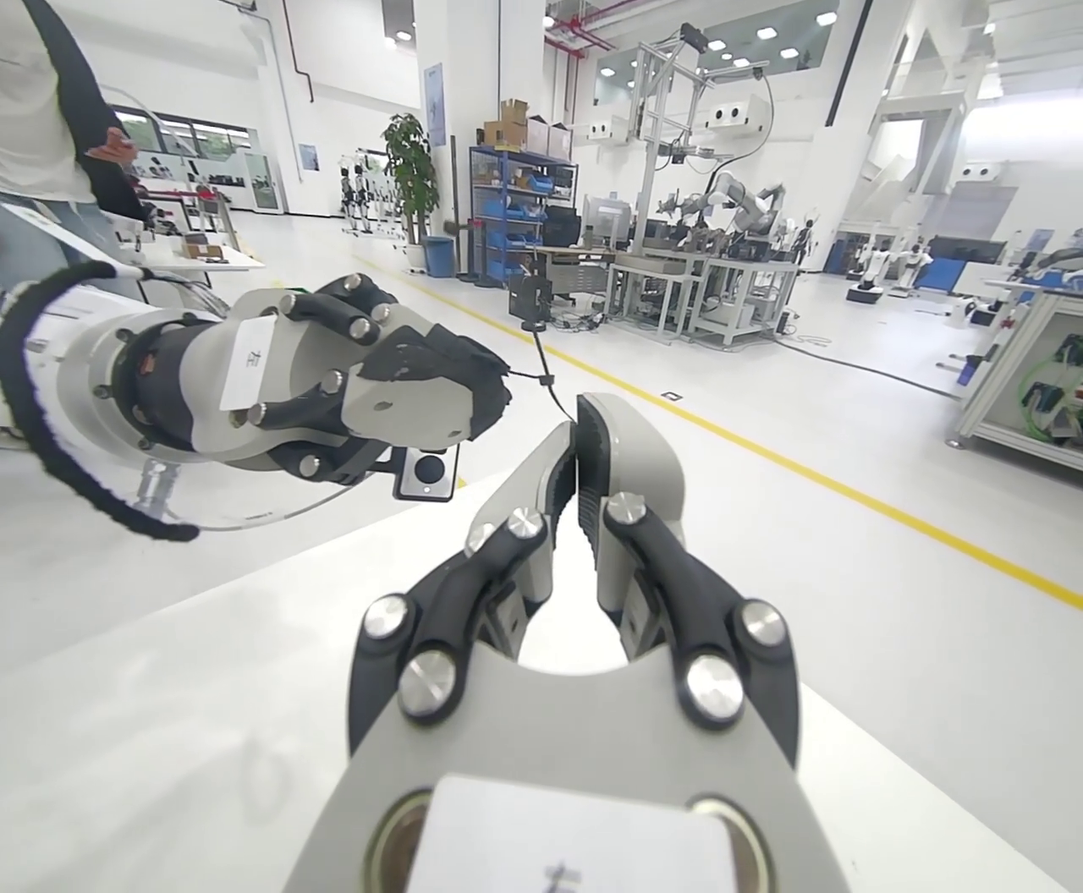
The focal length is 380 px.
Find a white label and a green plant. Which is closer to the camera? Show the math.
White label: at (250, 354), depth ≈ 14.4 cm
Green plant: at (411, 168), depth ≈ 461.5 cm
Compare the depths: 14.4 < 461.5
Closer: white label
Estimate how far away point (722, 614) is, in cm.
6.8
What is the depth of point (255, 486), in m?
1.42
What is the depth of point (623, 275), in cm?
428.8
